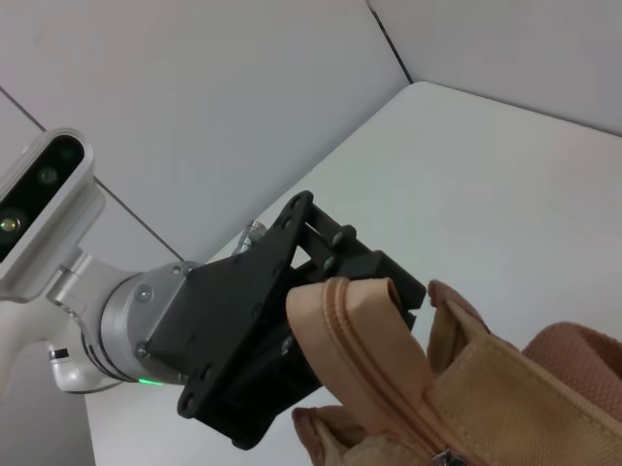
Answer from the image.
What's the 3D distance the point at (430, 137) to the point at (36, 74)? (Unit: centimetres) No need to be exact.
44cm.
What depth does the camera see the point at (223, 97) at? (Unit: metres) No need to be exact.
0.73m.
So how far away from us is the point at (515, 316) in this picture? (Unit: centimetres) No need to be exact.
46cm.
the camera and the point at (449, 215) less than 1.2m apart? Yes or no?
Yes.
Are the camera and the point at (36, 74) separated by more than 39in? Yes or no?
No.
